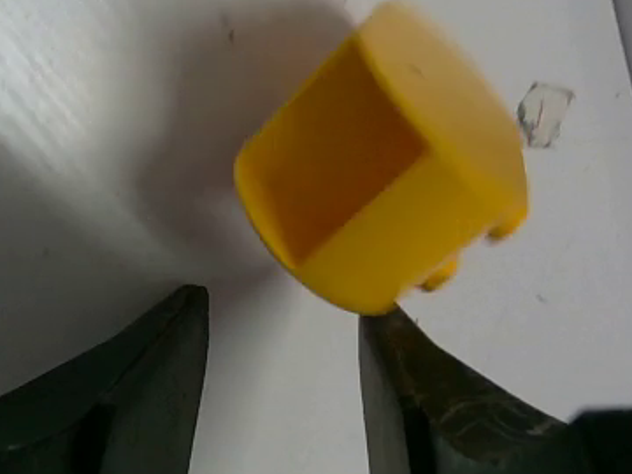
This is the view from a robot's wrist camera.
Give me the range from the camera to the surface at (583,350). Roughly is fine. 286 mm
If I'm looking through this camera, how far away is the surface at (604,78)? Roughly is fine. 242 mm
Quick one: depth of the surface at (28,53)? Roughly is fine. 115 mm
Camera distance of the surface at (255,302)? Roughly is fine. 163 mm
which is deeper the surface at (592,315) or the surface at (487,46) the surface at (592,315)
What distance separates the surface at (65,258) from the camera? Roughly is fine. 129 mm
